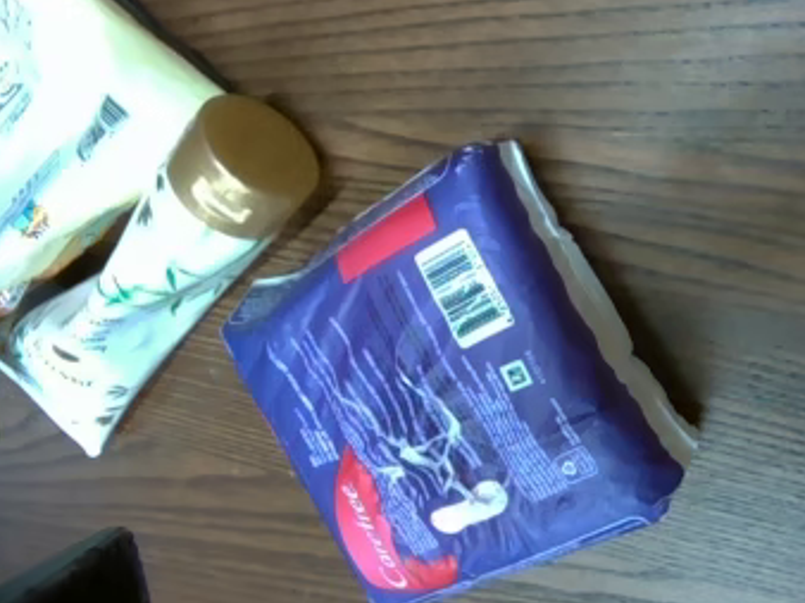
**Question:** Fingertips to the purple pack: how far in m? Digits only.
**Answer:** 0.145

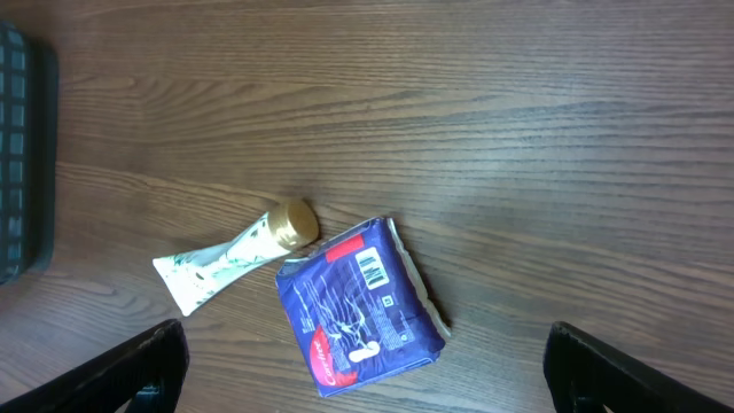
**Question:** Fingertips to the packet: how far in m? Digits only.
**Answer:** 0.226

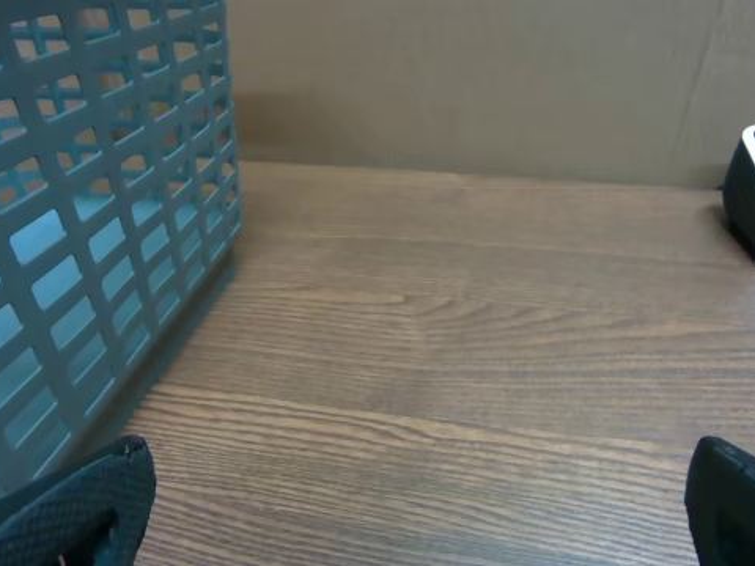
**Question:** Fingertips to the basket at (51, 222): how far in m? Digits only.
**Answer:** 0.208

